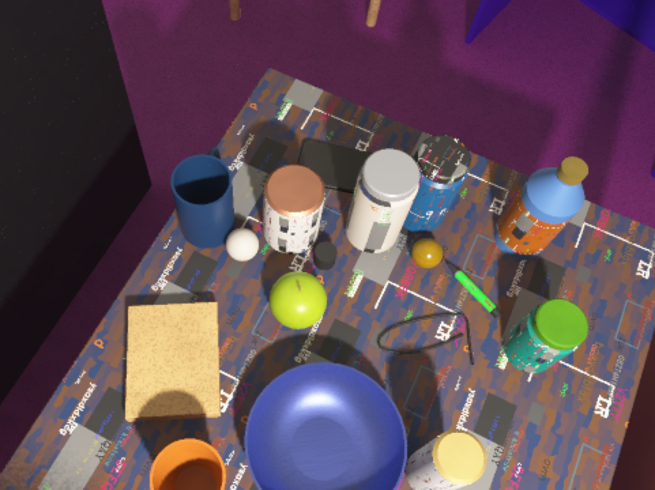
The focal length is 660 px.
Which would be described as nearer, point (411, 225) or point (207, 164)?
point (207, 164)

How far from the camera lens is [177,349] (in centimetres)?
77.7

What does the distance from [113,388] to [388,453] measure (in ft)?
1.094

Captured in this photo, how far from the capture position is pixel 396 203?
2.523 ft

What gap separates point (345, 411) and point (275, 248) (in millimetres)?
229

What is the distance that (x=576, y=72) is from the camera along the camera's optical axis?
73.40 inches

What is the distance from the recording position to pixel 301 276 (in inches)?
31.23

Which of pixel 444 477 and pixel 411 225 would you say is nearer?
pixel 444 477

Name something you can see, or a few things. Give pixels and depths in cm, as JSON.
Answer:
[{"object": "can", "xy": [445, 463], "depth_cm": 64.2}, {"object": "mug", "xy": [204, 188], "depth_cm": 86.1}, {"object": "bowl", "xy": [326, 445], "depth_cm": 76.4}, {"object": "jar", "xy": [545, 335], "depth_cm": 74.3}]

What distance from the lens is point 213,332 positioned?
0.790 m

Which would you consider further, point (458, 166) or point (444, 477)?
point (458, 166)

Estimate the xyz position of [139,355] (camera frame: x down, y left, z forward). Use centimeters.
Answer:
(13.3, 22.5, 76.8)

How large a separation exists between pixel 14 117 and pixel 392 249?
1.985 ft

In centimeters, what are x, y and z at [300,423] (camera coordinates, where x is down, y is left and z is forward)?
(21.2, 3.3, 77.1)

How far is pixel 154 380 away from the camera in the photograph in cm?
75.7

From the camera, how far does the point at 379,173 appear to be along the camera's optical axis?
76.4 cm

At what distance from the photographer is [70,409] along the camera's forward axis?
75.3 centimetres

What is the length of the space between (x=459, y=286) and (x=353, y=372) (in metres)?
0.206
